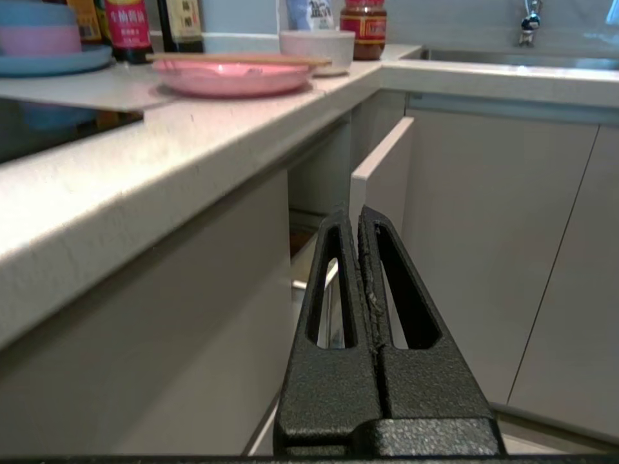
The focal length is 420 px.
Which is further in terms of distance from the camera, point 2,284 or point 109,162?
point 109,162

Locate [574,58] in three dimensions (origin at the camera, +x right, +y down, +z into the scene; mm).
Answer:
(674, -442, 1048)

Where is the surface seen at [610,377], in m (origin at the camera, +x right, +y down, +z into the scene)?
(0.649, 0.314, 0.874)

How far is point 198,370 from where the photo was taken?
40.9cm

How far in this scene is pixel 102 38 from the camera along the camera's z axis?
78.5 centimetres

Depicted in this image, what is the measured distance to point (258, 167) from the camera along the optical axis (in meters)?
0.39

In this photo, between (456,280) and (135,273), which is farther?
(456,280)

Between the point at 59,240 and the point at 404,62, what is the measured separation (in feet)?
2.38

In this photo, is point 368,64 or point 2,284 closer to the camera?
point 2,284

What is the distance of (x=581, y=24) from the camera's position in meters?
1.09

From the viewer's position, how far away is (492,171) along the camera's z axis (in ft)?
2.55

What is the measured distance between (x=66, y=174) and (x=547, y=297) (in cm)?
88.6

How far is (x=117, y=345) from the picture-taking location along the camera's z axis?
0.979 ft

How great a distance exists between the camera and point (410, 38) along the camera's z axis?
1264 millimetres

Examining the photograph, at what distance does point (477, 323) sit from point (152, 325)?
80.3cm

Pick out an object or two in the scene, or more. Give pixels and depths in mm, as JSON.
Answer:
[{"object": "plate", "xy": [231, 78], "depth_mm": 452}]

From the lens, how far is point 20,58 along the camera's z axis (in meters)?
0.58

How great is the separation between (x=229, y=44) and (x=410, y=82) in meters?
0.35
